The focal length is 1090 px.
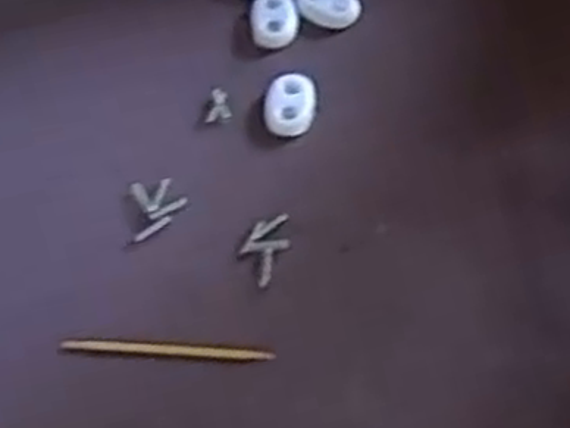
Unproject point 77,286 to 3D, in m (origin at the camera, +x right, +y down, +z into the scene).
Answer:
(-0.062, 0.021, 0.338)

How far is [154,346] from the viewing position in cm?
32.7

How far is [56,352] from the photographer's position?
32.9 cm

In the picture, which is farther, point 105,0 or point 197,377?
point 105,0

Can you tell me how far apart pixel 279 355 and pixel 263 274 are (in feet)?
0.088

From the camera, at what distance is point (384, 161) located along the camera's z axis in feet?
1.160

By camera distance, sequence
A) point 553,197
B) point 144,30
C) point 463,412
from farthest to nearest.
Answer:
point 144,30, point 553,197, point 463,412

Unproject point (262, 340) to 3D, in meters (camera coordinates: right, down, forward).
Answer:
(-0.006, 0.037, 0.325)

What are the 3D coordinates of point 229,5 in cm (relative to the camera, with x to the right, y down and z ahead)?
(-1.9, -7.4, 38.7)

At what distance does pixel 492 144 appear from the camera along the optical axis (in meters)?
0.356

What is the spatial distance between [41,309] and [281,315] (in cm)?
7.1

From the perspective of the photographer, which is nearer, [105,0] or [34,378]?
[34,378]

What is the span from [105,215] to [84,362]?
0.158ft

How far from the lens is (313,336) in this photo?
324 mm

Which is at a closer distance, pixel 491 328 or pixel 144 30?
pixel 491 328

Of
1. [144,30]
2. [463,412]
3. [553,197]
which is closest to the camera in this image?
[463,412]

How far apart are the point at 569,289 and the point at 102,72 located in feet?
0.563

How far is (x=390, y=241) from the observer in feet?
1.111

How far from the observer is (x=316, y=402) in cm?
31.5

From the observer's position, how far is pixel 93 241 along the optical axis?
1.131 ft

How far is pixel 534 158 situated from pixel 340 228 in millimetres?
69

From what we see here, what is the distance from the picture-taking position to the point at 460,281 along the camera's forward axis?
1.083 ft
